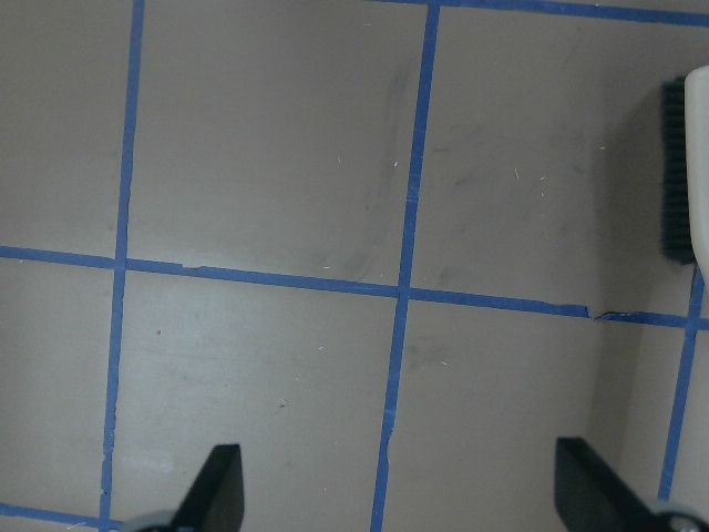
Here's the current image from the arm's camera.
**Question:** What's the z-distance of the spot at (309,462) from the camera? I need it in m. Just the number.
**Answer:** 0.449

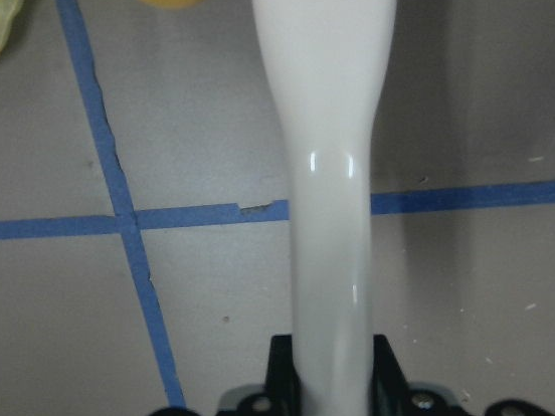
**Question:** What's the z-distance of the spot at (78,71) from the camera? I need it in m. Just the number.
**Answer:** 0.196

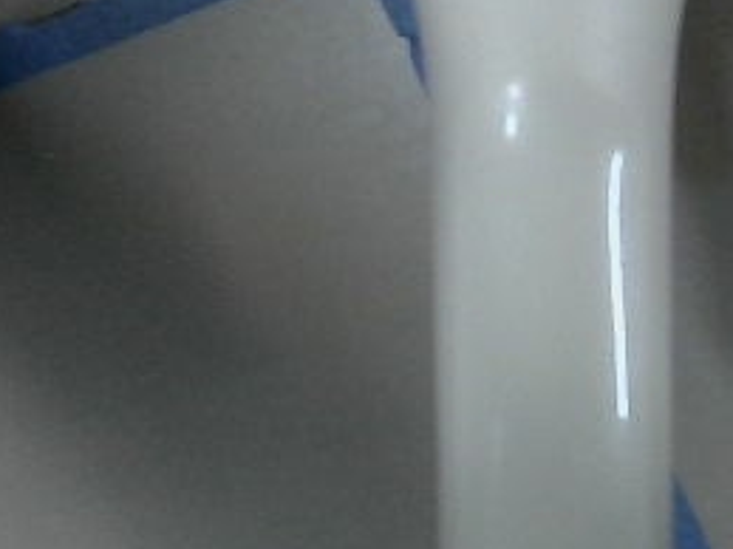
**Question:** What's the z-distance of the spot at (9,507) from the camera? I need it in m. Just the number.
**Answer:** 0.276

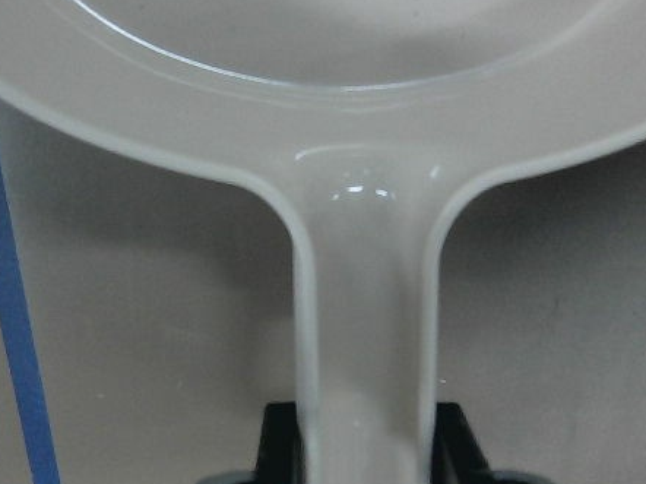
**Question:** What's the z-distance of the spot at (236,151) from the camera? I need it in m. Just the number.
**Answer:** 0.159

